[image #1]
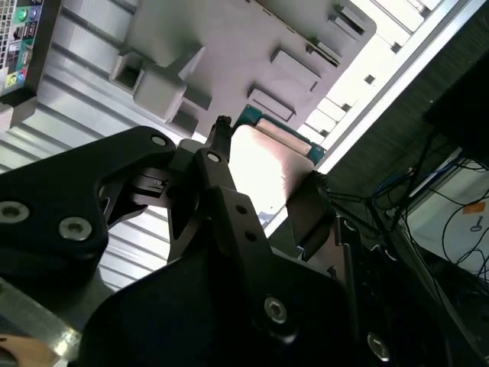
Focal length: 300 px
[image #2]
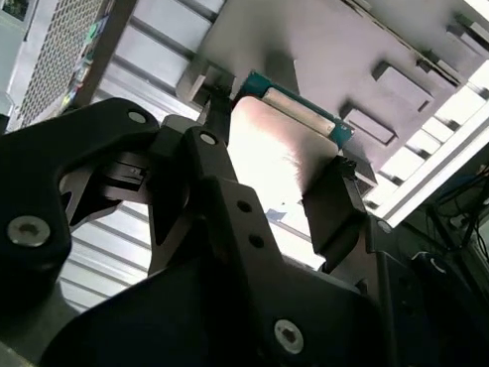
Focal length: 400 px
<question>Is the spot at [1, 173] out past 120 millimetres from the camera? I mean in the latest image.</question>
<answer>No.</answer>
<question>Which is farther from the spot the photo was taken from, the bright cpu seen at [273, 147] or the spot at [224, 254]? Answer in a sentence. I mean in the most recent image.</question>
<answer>The bright cpu seen at [273, 147] is the more distant one.</answer>
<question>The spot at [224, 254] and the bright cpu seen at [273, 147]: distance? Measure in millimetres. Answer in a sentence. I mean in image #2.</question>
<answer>I'd say 73 millimetres.</answer>
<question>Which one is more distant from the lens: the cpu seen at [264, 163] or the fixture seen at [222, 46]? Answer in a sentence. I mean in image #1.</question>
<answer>The fixture is farther.</answer>
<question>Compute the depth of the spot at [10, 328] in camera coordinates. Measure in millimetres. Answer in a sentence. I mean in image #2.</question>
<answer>Its depth is about 59 millimetres.</answer>
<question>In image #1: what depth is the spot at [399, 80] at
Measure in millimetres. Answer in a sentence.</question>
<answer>It's roughly 343 millimetres from the lens.</answer>
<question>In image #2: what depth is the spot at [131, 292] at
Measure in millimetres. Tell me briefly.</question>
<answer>Close to 68 millimetres.</answer>
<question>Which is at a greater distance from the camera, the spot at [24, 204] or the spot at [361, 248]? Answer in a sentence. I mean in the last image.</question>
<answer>The spot at [361, 248] is the more distant one.</answer>
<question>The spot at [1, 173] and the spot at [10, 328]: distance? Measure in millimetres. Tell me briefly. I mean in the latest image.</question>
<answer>28 millimetres</answer>
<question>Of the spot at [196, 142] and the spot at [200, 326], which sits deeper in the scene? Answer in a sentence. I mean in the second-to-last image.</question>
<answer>The spot at [196, 142] sits farther back.</answer>
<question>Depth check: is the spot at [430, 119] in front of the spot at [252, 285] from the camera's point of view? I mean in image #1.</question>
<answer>No.</answer>
